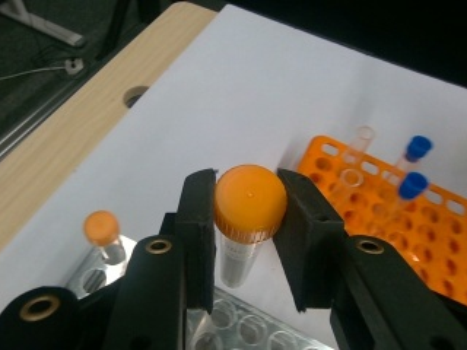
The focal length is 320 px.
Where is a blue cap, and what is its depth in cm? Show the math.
Position in the image: (415, 184)
Edges: (405, 198), (421, 174)
Size in pixels = √((421 − 405)² + (198 − 174)²) = 29 px
Physical size ≈ 2.1 cm
Depth = focal length × physical size / size in pixels = 320 × 2.1 / 29 = 23.2 cm
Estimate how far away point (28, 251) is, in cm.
30.9
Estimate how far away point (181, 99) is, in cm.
42.7
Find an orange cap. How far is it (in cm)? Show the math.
Position in the image: (251, 193)
Edges: (250, 165), (250, 242)
Size in pixels = 242 − 165 = 77 px
Physical size ≈ 2.3 cm
Depth = focal length × physical size / size in pixels = 320 × 2.3 / 77 = 9.6 cm
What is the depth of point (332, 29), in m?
0.588
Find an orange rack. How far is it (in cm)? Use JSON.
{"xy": [460, 242], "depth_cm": 29.3}
